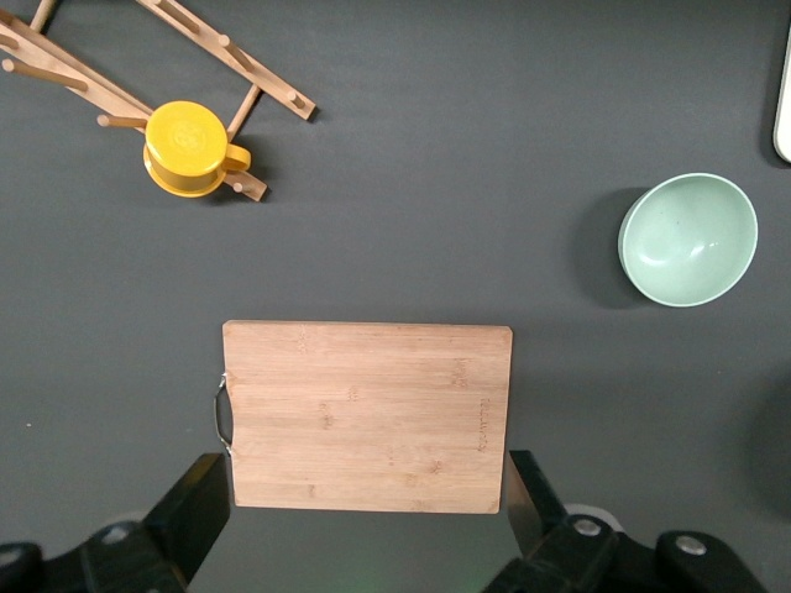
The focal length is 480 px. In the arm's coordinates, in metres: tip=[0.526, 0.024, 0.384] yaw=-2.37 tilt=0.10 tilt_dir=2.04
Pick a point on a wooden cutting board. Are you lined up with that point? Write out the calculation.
Wooden cutting board: pixel (361, 416)
Going straight down, the gripper lands at: (400, 292)
Gap right in the picture ≈ -0.050 m
Gap up in the picture ≈ -0.147 m
Picture right, in the arm's axes = (cos(yaw), sin(yaw)) = (cos(-2.37), sin(-2.37)) = (-0.717, -0.697)
Picture up, in the arm's axes = (-sin(yaw), cos(yaw)) = (0.697, -0.717)
Move = gap right × picture right + gap up × picture up = -0.050 × (-0.717, -0.697) + (-0.147) × (0.697, -0.717) = (-0.067, 0.140) m
Goal = tip + move = (0.526, 0.024) + (-0.067, 0.140) = (0.459, 0.164) m
Length of the move = √((-0.067)² + 0.140²) = 0.155 m
Lined up (within 0.02 m)? 0.155 ≥ 0.02, so no
